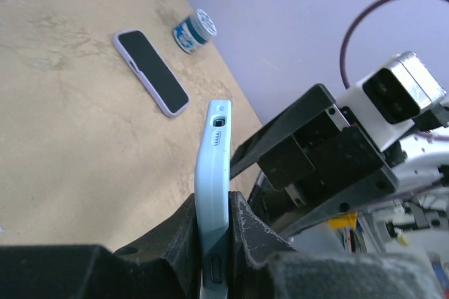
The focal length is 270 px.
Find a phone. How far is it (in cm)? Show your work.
Pixel: (136, 50)
Endpoints: (122, 31), (181, 111)
Apparent size = sqrt((181 - 122)^2 + (111 - 31)^2) = 99 px
True size: about 15.3 cm
Depth = focal length * true size / apparent size = 270 * 15.3 / 99 = 41.7 cm
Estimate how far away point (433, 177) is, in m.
0.464
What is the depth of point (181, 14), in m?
0.624
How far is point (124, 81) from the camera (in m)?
0.394
